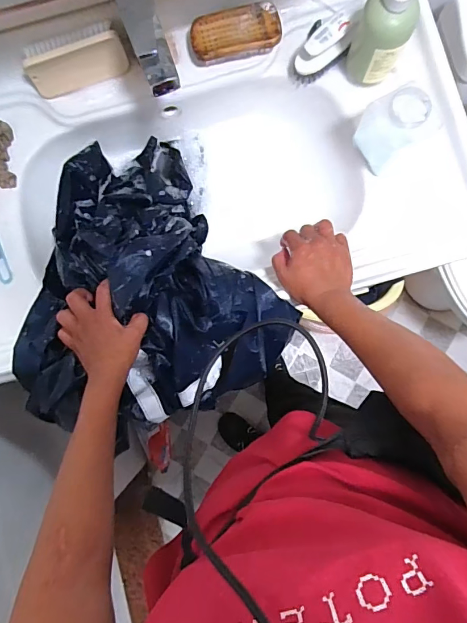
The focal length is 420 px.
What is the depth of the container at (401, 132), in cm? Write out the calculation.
Edges: (358, 150), (430, 98)
True size across the view ~ 12.3 cm
Apparent size = sqrt((430 - 358)**2 + (150 - 98)**2) = 89 px
Depth = focal length * true size / apparent size = 420 * 12.3 / 89 = 58.0 cm
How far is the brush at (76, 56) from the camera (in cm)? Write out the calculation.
Edges: (26, 77), (123, 45)
True size across the view ~ 14.6 cm
Apparent size = sqrt((123 - 26)**2 + (77 - 45)**2) = 102 px
Depth = focal length * true size / apparent size = 420 * 14.6 / 102 = 60.1 cm
